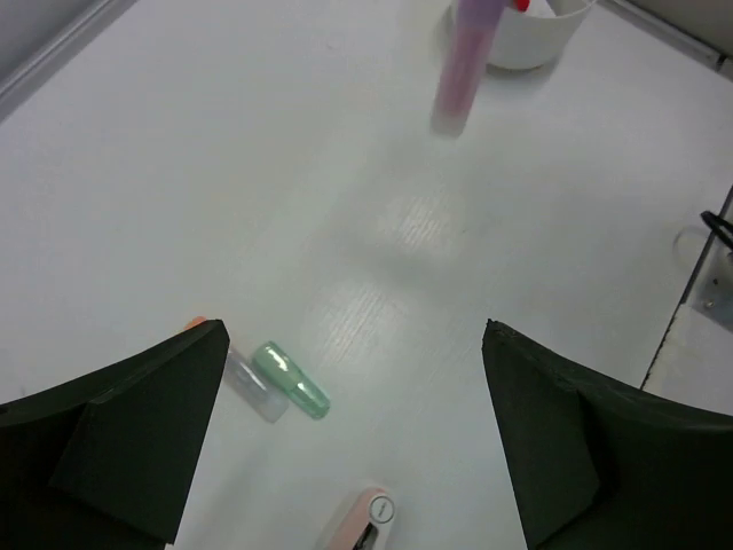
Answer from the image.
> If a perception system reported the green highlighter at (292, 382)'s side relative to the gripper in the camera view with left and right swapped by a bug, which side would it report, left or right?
Right.
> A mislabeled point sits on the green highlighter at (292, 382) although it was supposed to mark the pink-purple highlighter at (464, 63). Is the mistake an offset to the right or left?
Left.
